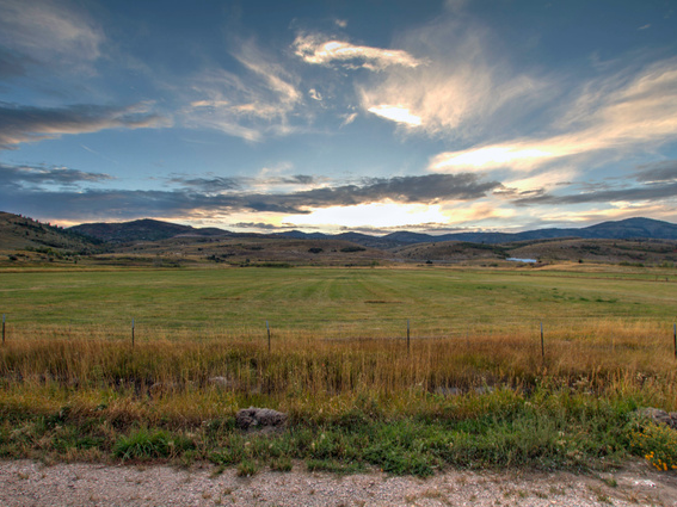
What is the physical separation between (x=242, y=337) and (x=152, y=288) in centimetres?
4076

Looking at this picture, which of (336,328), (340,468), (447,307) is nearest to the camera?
(340,468)

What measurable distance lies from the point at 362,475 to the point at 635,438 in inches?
188

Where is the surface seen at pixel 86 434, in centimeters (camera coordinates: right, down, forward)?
(-448, 324, 636)

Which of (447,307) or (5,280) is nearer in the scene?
(447,307)

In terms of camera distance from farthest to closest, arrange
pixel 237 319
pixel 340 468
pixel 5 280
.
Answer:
pixel 5 280, pixel 237 319, pixel 340 468

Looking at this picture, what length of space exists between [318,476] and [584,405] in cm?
598

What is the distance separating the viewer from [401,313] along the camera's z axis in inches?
1147

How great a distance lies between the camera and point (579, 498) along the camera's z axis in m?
4.46

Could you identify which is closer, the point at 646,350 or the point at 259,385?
the point at 259,385

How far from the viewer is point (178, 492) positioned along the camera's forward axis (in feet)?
15.5

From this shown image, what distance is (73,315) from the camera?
86.8ft

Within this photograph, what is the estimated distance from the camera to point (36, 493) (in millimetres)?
4667

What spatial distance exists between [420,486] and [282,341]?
10336mm

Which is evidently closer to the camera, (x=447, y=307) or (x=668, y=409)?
(x=668, y=409)

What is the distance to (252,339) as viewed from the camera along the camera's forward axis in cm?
1579

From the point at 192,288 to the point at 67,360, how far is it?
42109mm

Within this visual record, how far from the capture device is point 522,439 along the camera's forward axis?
18.8 ft

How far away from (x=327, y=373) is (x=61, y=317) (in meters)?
24.0

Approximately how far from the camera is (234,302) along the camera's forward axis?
119 ft

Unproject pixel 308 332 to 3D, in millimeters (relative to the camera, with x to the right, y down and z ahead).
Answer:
(-1652, 4446, 19611)

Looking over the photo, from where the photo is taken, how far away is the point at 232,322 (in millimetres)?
24233

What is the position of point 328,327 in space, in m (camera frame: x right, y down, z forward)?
(-0.59, 4.76, 22.30)
